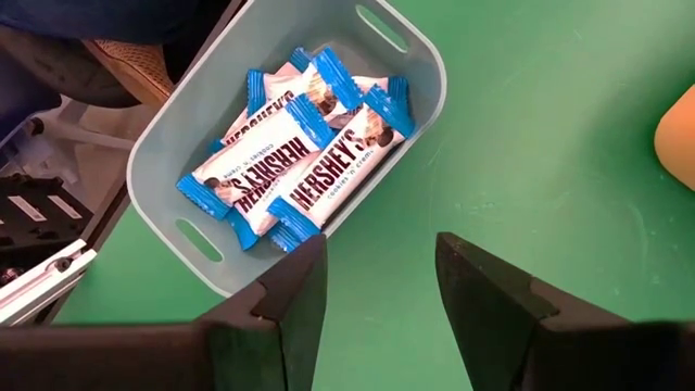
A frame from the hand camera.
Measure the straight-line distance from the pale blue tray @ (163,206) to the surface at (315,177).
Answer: Approximately 8.3 cm.
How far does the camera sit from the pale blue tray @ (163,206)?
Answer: Approximately 18.9 cm.
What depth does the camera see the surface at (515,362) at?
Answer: Approximately 6.4 cm.
